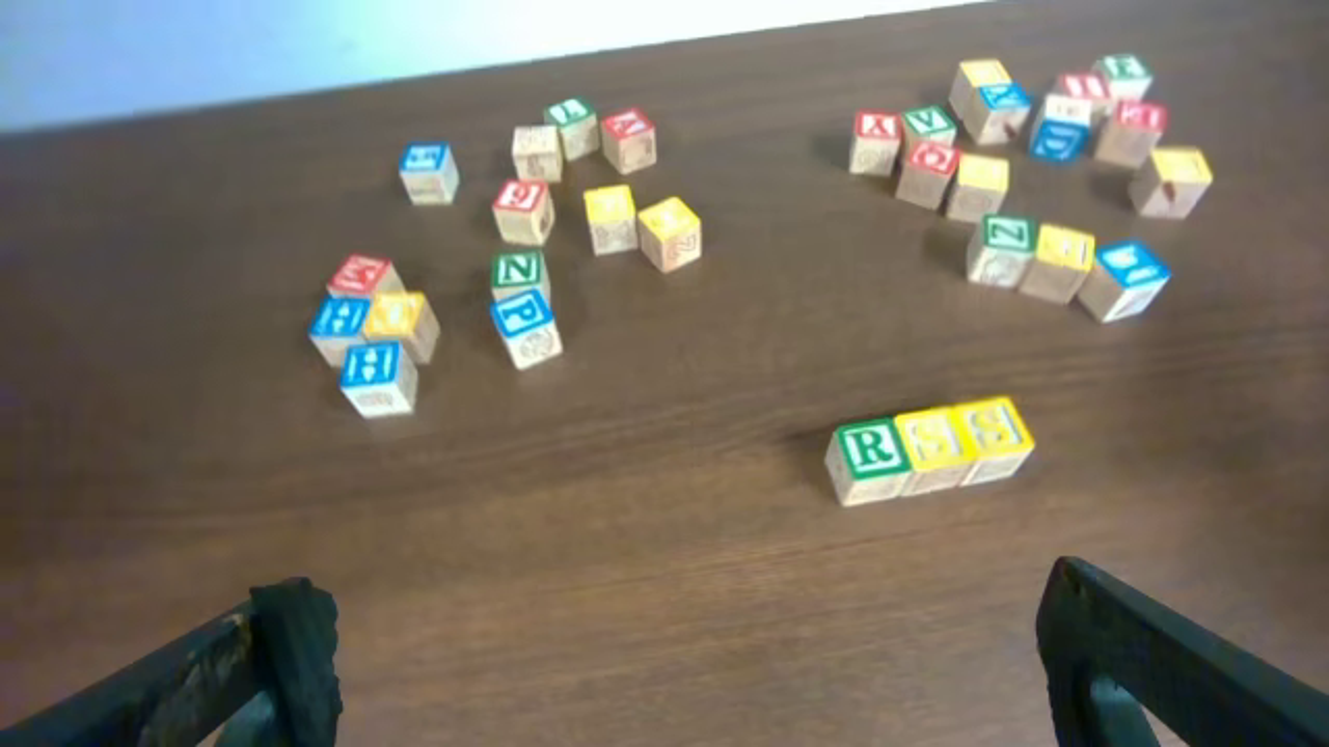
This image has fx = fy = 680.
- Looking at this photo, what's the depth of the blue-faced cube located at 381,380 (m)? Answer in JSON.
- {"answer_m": 0.365}
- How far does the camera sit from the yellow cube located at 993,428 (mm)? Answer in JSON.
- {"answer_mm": 329}
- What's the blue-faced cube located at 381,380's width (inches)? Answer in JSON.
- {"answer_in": 1.6}
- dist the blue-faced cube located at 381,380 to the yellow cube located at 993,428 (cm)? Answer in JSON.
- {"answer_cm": 31.8}
